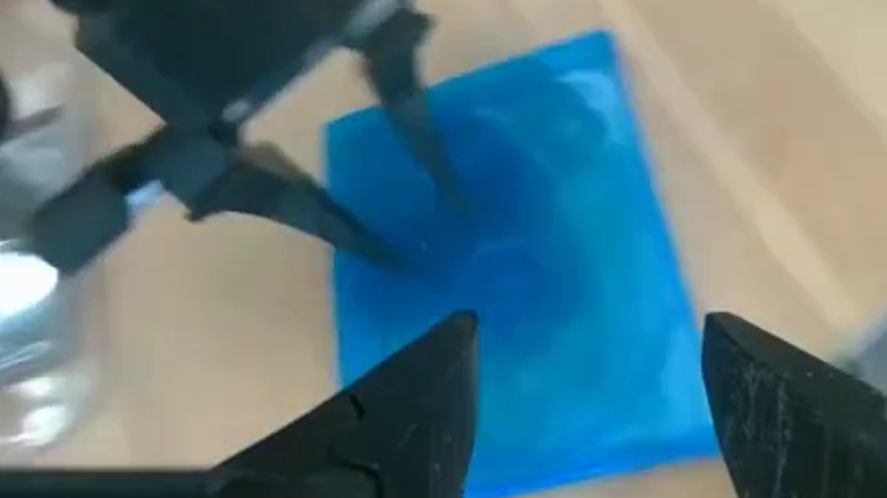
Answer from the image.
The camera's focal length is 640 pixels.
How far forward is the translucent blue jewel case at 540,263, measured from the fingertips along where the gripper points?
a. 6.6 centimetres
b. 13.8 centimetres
b.
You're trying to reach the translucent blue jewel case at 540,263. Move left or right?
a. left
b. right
a.
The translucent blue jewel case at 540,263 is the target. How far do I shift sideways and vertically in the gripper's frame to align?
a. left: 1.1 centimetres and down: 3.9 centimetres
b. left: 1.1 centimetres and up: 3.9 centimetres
a.
